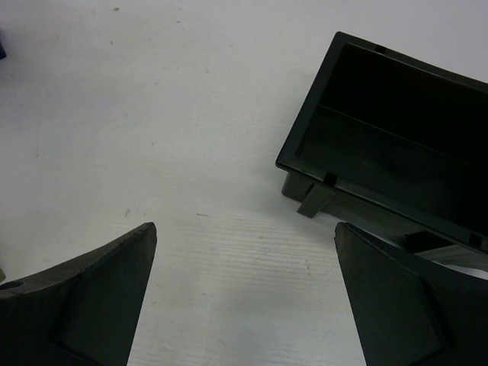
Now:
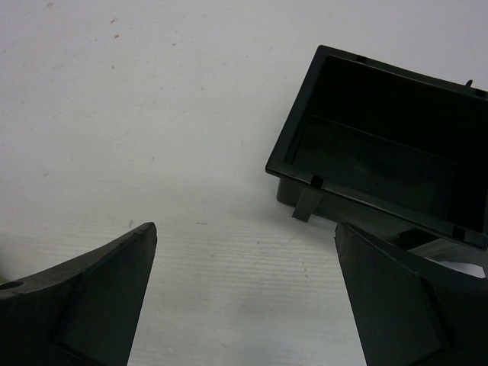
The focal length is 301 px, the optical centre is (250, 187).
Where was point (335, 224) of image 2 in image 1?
[340, 222]
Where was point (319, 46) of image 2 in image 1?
[337, 33]
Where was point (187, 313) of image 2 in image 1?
[185, 308]
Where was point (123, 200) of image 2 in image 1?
[119, 187]
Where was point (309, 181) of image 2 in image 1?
[321, 179]
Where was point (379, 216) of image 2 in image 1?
[391, 217]
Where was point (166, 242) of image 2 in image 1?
[164, 232]
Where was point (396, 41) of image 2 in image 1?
[412, 32]
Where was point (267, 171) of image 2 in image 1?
[277, 165]
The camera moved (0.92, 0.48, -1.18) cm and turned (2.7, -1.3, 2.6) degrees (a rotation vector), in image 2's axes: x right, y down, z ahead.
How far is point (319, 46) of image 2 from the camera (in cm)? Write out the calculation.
Same point in image 1: (337, 33)
Lens distortion: small
With the camera's turn undone = (337, 33) rotated by (-2.7, 1.3, -2.6) degrees = (336, 46)
Parallax in x = 336 - 319 = 17 px
Pixels from centre = 336 - 250 = 86 px
Depth = (focal length * move right - pixels from centre * move ahead) / parallax = (301 * 0.92 - 86 * (-1.18)) / 17 = (276.92 - (-101.48)) / 17 = 378.4 / 17 = 22.3 cm
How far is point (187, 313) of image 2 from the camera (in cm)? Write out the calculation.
Same point in image 1: (185, 308)
Lens distortion: small
With the camera's turn undone = (185, 308) rotated by (-2.7, 1.3, -2.6) degrees = (197, 327)
Parallax in y = 327 - 313 = 14 px
Pixels from centre = 327 - 187 = 140 px
Depth = (focal length * move down - pixels from centre * move ahead) / parallax = (301 * 0.48 - 140 * (-1.18)) / 14 = (144.48 - (-165.2)) / 14 = 309.68 / 14 = 22.1 cm
